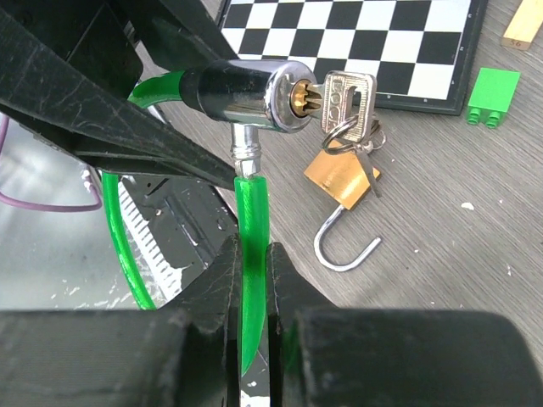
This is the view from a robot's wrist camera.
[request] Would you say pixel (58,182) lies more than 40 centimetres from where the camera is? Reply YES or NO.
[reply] YES
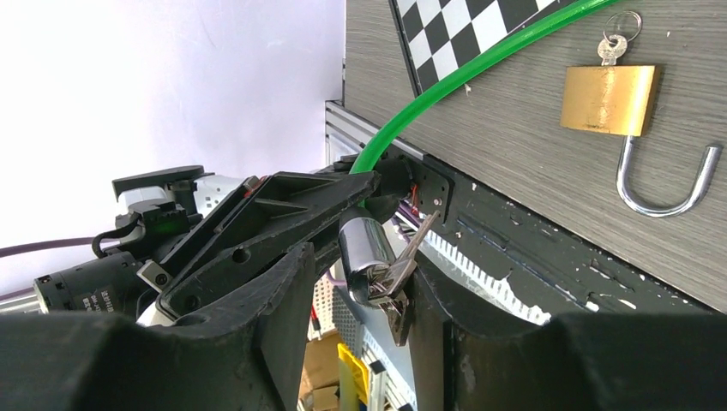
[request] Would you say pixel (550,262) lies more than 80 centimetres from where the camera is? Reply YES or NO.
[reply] NO
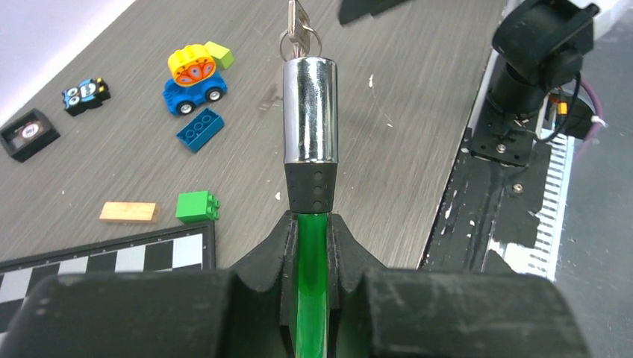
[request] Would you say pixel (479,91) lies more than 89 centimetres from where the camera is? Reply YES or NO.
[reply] NO
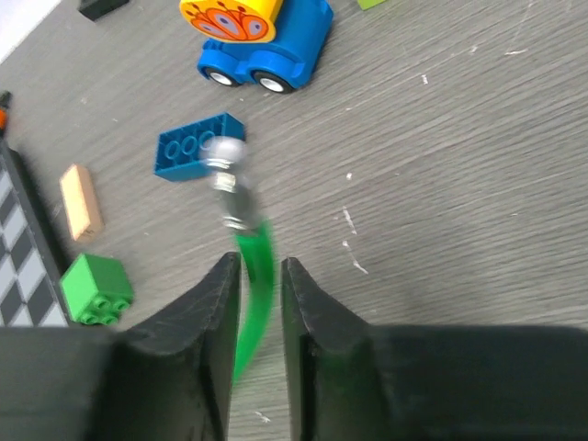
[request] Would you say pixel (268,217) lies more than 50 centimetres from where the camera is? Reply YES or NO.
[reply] NO
